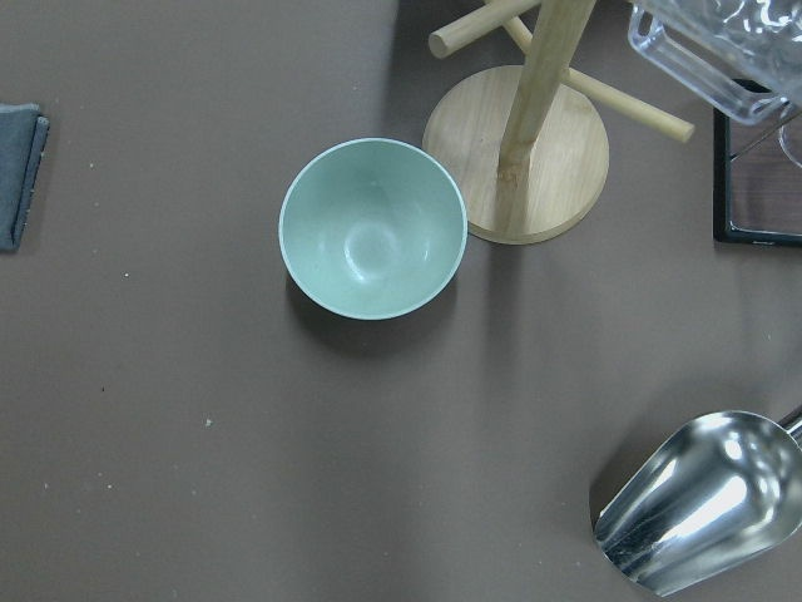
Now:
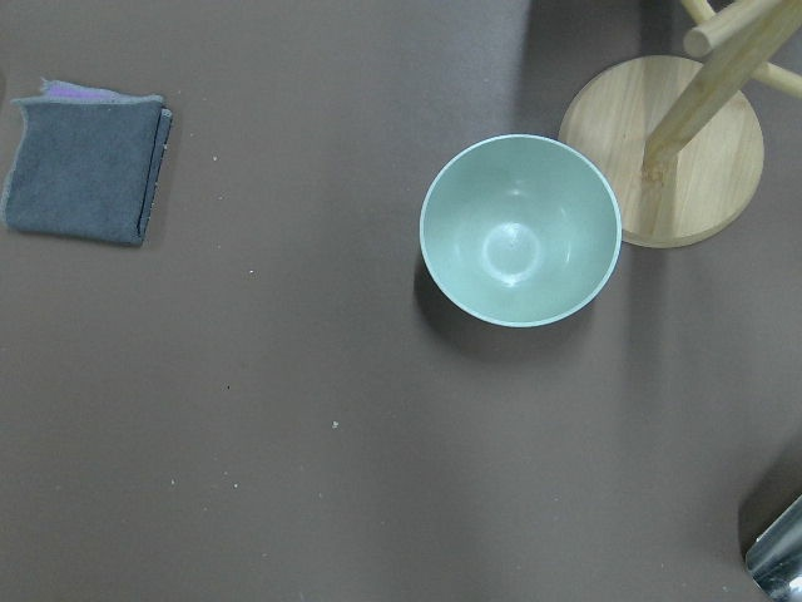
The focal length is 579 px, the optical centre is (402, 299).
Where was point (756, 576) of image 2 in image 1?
[606, 550]
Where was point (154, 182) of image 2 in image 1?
[30, 189]
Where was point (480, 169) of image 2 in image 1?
[341, 172]
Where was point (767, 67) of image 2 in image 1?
[568, 71]
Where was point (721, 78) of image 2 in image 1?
[532, 82]
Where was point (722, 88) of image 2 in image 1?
[537, 92]
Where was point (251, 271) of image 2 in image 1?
[126, 275]
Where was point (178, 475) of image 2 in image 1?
[51, 479]
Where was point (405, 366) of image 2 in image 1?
[277, 363]
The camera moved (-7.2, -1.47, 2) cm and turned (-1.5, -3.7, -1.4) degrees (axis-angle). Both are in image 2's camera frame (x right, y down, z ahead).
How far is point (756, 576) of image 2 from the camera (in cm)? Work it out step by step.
Match in image 1: (606, 550)
Lens distortion: small
With the camera's turn undone = (606, 550) rotated by (1.5, 3.7, 1.4) degrees = (640, 544)
Shift in x = 640 - 756 = -116 px
Pixels from centre = 640 - 402 = 238 px
Depth = (focal length * move right - pixels from centre * move ahead) / shift = (579 * (-7.2) - 238 * 2) / (-116) = (-4168.8 - 476) / (-116) = -4644.8 / (-116) = 40.0 cm
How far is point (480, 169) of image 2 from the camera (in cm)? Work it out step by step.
Match in image 1: (341, 172)
Lens distortion: small
With the camera's turn undone = (341, 172) rotated by (1.5, 3.7, 1.4) degrees = (382, 156)
Shift in x = 382 - 480 = -98 px
Pixels from centre = 382 - 402 = -20 px
Depth = (focal length * move right - pixels from centre * move ahead) / shift = (579 * (-7.2) - (-20) * 2) / (-98) = (-4168.8 - (-40)) / (-98) = -4128.8 / (-98) = 42.1 cm
